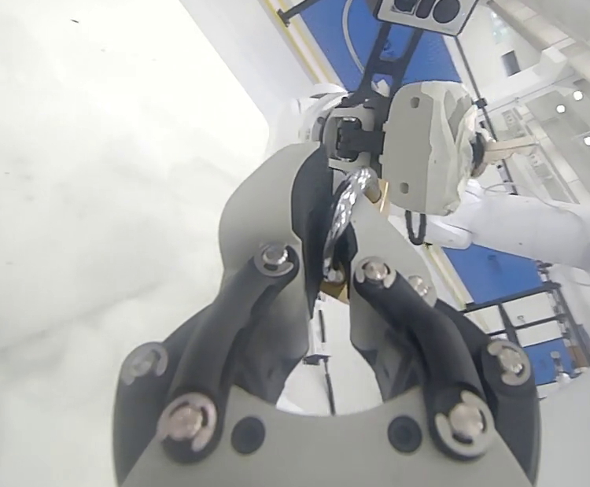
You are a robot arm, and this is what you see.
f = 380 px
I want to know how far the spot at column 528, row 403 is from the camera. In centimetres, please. 7.3 centimetres.
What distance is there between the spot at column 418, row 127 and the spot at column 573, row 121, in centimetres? 765.8 centimetres.
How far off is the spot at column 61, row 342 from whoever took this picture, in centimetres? 30.7 centimetres.
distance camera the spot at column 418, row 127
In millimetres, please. 157 millimetres.
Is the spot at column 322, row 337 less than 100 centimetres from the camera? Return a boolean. False
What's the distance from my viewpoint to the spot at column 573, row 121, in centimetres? 577.2 centimetres.
